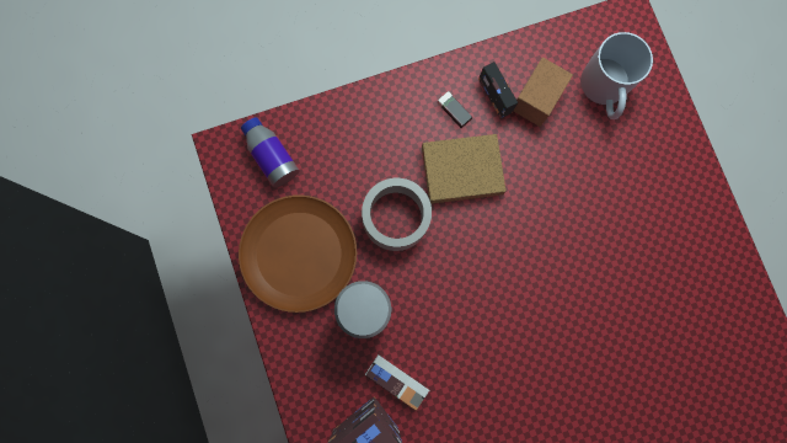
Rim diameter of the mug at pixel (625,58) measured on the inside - 2.9 inches
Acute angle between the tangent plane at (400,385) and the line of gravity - 90°
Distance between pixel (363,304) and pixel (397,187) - 7.6 inches
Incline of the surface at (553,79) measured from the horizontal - 0°
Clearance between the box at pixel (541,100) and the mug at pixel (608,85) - 1.0 inches
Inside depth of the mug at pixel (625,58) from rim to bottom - 3.3 inches
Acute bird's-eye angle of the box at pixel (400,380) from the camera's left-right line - 34°
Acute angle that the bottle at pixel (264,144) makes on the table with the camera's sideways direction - 56°
